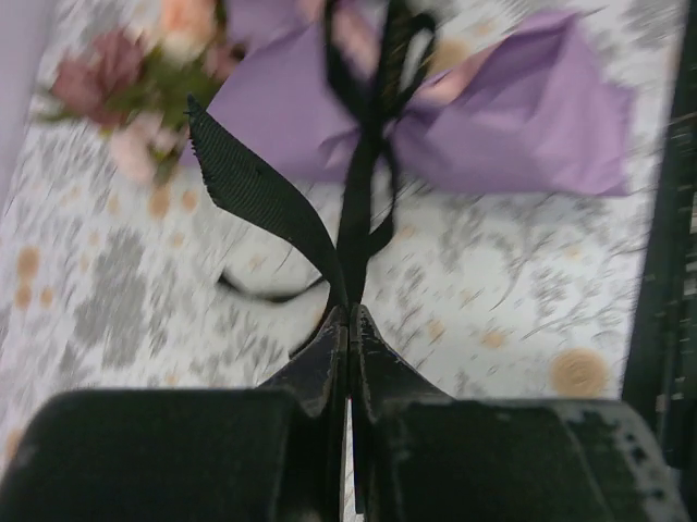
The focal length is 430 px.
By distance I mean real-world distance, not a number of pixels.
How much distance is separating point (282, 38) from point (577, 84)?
19.9 cm

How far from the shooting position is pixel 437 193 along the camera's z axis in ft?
1.226

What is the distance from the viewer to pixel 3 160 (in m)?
0.539

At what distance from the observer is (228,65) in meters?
0.383

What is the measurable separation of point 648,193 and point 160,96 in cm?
40.4

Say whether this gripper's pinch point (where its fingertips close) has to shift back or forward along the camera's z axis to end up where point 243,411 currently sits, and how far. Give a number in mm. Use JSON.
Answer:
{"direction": "back", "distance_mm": 116}

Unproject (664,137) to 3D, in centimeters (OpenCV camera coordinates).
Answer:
(23.8, -9.6, 32.5)

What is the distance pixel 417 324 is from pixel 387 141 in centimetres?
15.5

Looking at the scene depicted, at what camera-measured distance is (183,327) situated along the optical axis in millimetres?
437

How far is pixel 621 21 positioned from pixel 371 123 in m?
0.223

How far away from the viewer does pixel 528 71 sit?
288 millimetres

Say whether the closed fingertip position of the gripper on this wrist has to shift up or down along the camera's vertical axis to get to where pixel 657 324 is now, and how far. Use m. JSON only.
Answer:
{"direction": "down", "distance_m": 0.026}

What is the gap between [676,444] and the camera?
0.298m

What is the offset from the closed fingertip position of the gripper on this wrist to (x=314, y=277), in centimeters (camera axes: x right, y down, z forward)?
(-3.6, -0.5, 25.1)

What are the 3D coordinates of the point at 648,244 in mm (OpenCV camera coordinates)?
(222, -14, 320)

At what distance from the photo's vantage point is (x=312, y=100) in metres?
0.311

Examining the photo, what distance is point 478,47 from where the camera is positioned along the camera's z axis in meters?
0.378

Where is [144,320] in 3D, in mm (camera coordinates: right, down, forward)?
(-225, 62, 453)

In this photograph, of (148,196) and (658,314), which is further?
(148,196)

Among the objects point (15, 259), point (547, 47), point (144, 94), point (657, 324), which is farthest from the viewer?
point (15, 259)

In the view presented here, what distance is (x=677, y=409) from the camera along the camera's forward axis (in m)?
0.301

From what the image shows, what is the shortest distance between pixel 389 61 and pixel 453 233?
5.83 inches

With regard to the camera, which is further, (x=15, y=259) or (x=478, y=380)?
(x=15, y=259)

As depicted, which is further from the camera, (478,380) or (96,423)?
(478,380)

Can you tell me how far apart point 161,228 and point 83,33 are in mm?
300

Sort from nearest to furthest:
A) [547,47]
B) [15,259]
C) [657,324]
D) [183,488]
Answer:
[183,488] → [547,47] → [657,324] → [15,259]

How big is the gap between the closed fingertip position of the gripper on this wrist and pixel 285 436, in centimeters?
11.3
